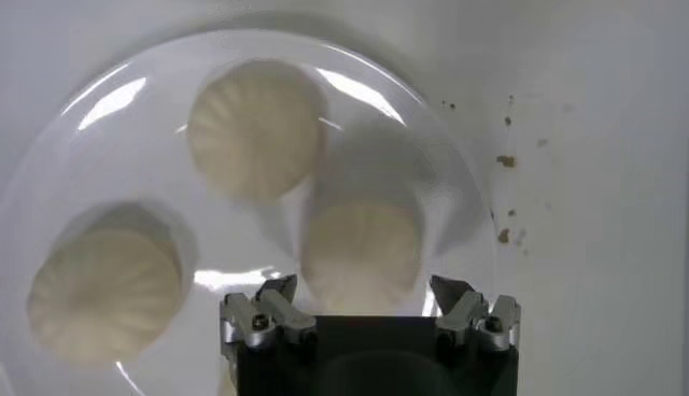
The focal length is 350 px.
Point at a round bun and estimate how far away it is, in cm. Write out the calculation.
Pixel: (106, 291)
Edge pixels: (49, 258), (155, 337)
Apparent size = sqrt((155 - 49)**2 + (337 - 258)**2) = 132 px
Real size ~ 7.4 cm
Distance = focal length * real size / apparent size = 350 * 7.4 / 132 = 19.6 cm
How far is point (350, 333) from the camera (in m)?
0.153
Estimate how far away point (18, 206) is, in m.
0.213
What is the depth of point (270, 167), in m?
0.230
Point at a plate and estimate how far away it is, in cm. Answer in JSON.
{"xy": [106, 165], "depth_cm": 22.6}
